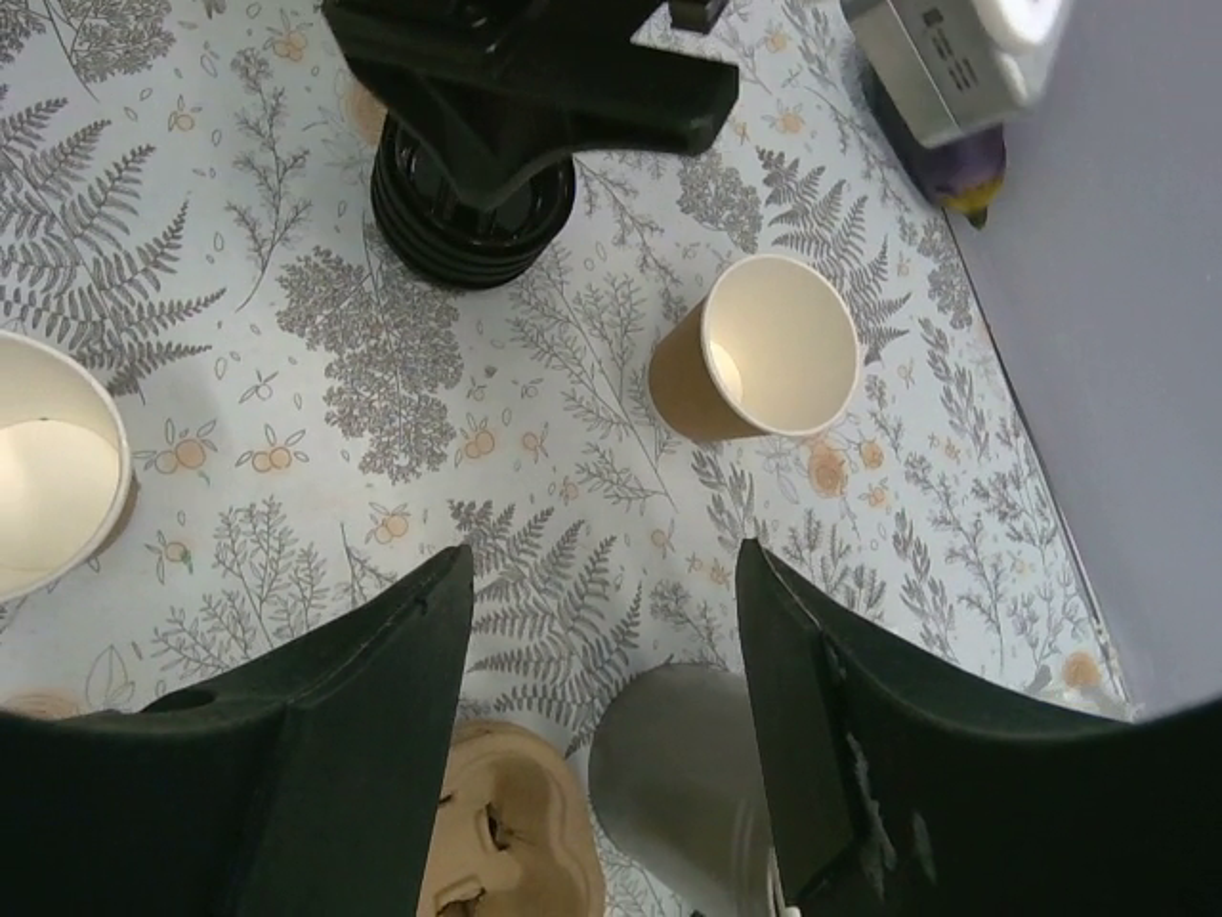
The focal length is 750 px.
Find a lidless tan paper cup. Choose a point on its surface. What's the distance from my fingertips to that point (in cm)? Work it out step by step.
Where the fingertips would meet: pixel (604, 563), depth ~ 14.9 cm
Lidless tan paper cup: pixel (760, 362), depth ~ 42.3 cm
Forward = object depth - fingertip depth = 42.3 - 14.9 = 27.4 cm
Right of the fingertips ~ 8.5 cm
Down from the fingertips ~ -7.8 cm
Straight-line distance = sqrt(forward**2 + right**2 + down**2) = sqrt(27.4**2 + 8.5**2 + (-7.8)**2) = 29.7 cm
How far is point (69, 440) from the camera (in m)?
0.309
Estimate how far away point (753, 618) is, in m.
0.133
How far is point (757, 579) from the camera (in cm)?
13.3
